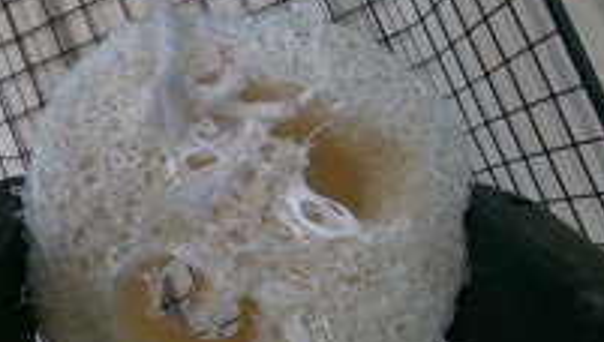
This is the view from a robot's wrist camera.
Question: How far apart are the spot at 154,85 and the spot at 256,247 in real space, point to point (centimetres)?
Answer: 2.0 cm

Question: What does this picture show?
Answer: It shows a pale, fibrous loofah with a white cord on it, in front of a black wire grid.

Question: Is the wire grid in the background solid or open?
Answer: It is open, with gaps between its wires.

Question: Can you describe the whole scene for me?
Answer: A cream-coloured loofah with a rough web of fibres and large hollow openings fills most of the view, with a white cord at its upper left. Behind it is a black wire grid with a pale surface showing through. Dark, smooth parts are visible on both sides near the bottom and at the top right corner.

